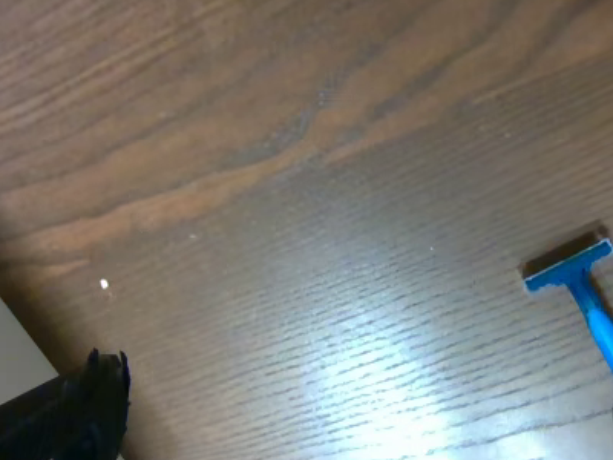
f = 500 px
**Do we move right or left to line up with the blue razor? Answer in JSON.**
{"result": "right"}

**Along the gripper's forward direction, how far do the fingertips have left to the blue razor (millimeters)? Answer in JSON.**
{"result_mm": 126}

